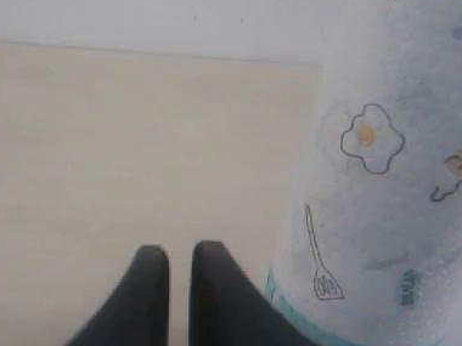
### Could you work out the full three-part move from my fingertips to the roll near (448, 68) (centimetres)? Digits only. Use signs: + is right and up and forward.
+8.1, +3.1, +8.3

